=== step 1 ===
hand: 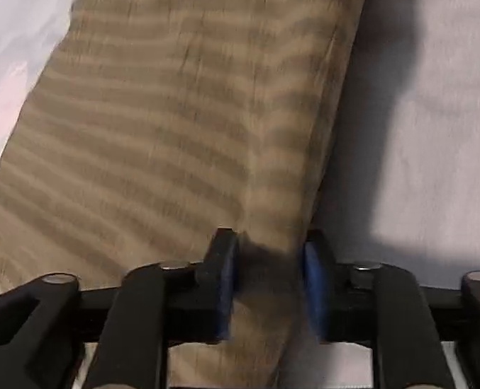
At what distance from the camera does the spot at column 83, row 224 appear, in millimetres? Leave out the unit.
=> 226
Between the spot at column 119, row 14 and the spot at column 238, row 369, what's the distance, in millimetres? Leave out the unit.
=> 181
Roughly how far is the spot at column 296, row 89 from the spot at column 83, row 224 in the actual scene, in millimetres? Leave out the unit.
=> 119
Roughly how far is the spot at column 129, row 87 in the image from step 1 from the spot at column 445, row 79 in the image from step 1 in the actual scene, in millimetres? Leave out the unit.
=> 139
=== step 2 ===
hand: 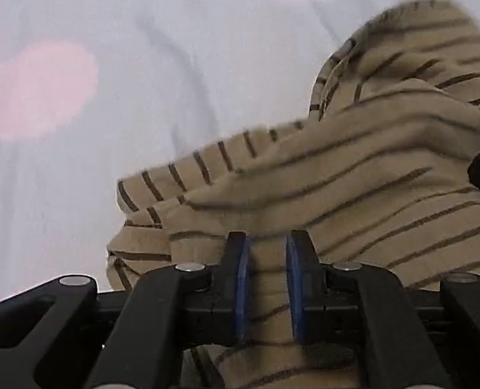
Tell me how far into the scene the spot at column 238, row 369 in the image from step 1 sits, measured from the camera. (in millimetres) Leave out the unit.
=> 165
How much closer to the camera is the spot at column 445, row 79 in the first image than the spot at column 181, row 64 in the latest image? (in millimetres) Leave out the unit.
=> 119
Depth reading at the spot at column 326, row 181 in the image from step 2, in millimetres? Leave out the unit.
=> 166
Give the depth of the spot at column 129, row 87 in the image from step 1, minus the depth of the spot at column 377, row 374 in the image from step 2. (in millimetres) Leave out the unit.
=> 163
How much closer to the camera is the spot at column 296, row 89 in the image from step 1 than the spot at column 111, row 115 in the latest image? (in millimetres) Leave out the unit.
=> 106
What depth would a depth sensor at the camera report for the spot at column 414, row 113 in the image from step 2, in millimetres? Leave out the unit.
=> 172
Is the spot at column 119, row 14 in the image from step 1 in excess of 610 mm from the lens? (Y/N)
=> N
